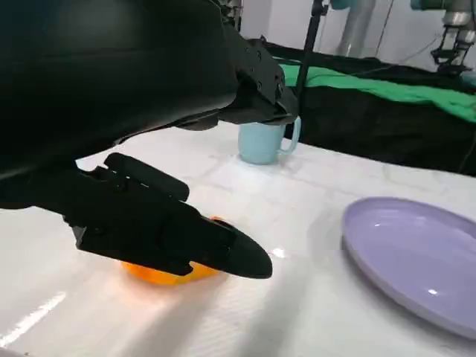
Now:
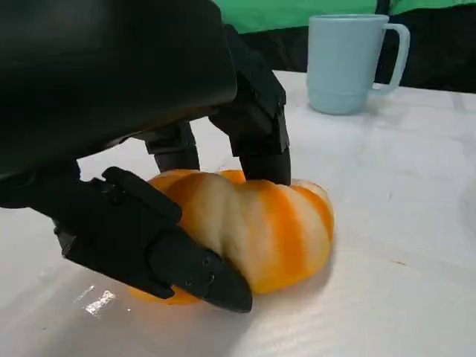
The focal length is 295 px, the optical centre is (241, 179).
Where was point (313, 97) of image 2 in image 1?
[241, 150]
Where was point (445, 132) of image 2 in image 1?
[320, 182]
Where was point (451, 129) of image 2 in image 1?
[324, 180]
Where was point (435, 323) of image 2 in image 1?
[279, 280]
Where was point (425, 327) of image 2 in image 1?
[274, 282]
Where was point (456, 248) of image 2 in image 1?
[300, 249]
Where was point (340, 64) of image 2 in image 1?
[258, 133]
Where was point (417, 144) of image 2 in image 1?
[301, 190]
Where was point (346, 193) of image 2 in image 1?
[251, 219]
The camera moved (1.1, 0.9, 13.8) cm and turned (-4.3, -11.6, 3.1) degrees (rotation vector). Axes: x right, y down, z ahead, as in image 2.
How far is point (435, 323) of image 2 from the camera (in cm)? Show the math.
Match in image 1: (279, 280)
Lens distortion: small
Without the rotation = (279, 280) rotated by (4.3, 11.6, -3.1) degrees = (346, 256)
Disparity in x = 346 - 435 = -89 px
Pixels from centre = 346 - 241 = 105 px
Depth = (focal length × move right - pixels from centre × move ahead) / disparity = (295 × 1.1 - 105 × 13.8) / (-89) = (324.5 - 1449) / (-89) = -1124.5 / (-89) = 12.6 cm
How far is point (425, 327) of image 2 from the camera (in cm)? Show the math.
Match in image 1: (274, 282)
Lens distortion: small
Without the rotation = (274, 282) rotated by (4.3, 11.6, -3.1) degrees = (340, 258)
Disparity in x = 340 - 425 = -85 px
Pixels from centre = 340 - 241 = 99 px
Depth = (focal length × move right - pixels from centre × move ahead) / disparity = (295 × 1.1 - 99 × 13.8) / (-85) = (324.5 - 1366.2) / (-85) = -1041.7 / (-85) = 12.3 cm
